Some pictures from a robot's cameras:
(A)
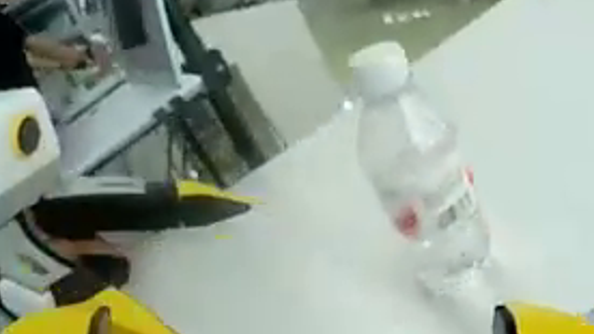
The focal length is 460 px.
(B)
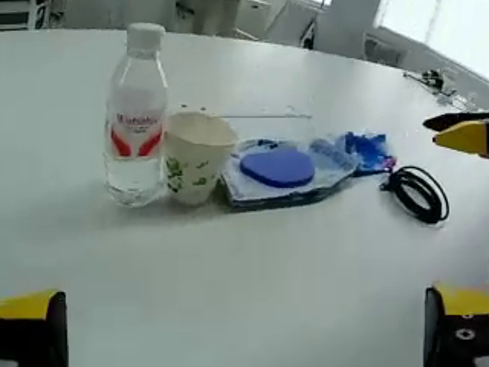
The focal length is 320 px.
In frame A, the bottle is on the right.
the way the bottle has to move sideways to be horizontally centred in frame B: right.
